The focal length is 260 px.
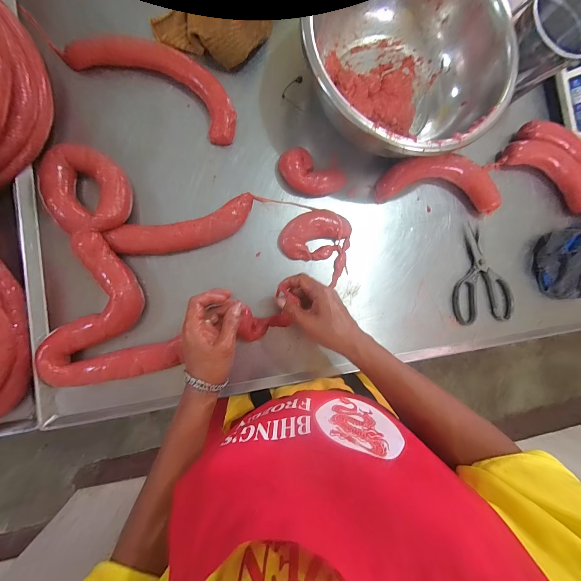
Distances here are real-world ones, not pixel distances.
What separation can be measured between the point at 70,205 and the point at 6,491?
1595 millimetres

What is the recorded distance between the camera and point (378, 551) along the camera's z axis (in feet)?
0.50

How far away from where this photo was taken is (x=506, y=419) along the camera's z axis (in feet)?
4.60

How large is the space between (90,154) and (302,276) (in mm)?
372

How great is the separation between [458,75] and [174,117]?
1.674 ft

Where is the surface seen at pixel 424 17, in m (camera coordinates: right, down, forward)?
(0.247, -0.504, 0.481)

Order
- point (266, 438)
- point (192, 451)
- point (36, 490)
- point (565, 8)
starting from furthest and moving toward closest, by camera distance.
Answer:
point (36, 490), point (565, 8), point (192, 451), point (266, 438)

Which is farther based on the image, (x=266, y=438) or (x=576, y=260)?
(x=576, y=260)

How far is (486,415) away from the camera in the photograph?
4.573ft

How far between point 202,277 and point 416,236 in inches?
16.19

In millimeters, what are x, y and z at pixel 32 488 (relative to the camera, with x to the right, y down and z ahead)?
(-1124, 862, 1136)

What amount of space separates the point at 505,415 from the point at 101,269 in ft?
6.25

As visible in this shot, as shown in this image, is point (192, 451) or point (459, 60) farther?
point (459, 60)

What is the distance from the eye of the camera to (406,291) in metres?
0.50

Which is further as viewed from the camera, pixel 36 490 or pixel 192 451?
pixel 36 490

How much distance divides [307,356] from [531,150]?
1.959 ft

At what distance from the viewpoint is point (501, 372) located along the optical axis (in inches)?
54.90

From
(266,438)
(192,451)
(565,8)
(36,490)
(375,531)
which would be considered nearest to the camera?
(375,531)

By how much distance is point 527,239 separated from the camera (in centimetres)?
54.8

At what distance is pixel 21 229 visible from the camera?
39.8cm

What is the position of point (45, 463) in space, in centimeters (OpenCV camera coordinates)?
(-105.7, 74.6, 112.2)

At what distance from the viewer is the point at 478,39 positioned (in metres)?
0.44

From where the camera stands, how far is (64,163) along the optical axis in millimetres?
390
